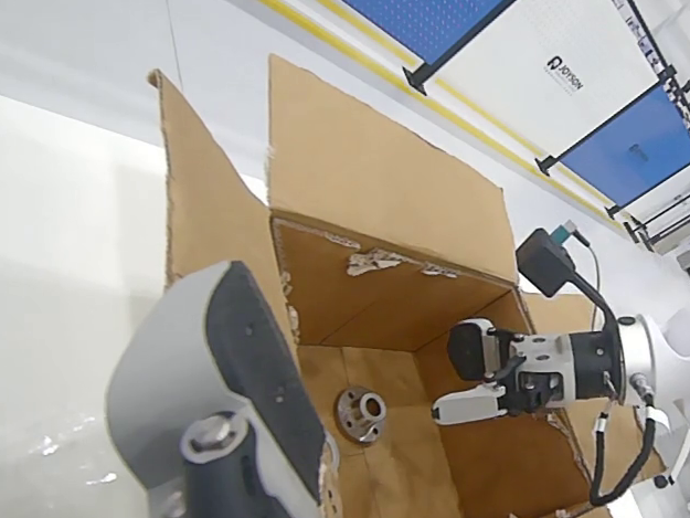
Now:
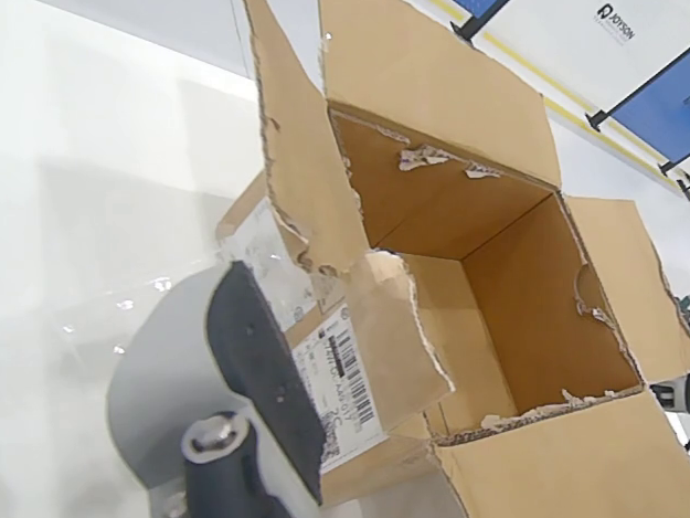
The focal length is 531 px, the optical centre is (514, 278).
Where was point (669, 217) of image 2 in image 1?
[616, 258]
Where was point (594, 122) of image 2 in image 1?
[543, 166]
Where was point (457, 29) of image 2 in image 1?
[409, 74]
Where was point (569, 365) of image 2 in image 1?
[521, 456]
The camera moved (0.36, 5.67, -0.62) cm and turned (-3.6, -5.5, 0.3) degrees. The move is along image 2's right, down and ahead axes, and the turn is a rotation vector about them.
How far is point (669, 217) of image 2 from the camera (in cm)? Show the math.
Match in image 1: (616, 258)
Lens distortion: small
Without the rotation = (616, 258) rotated by (3.6, 5.5, -0.3) degrees = (670, 223)
Shift in y = 223 - 217 = 6 px, too small to triangulate
Estimated depth ~ 412.7 cm
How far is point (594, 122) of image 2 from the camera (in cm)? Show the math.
Match in image 1: (543, 166)
Lens distortion: small
Without the rotation = (543, 166) rotated by (3.6, 5.5, -0.3) degrees = (595, 129)
Shift in y = 129 - 122 = 7 px, too small to triangulate
Estimated depth ~ 367.6 cm
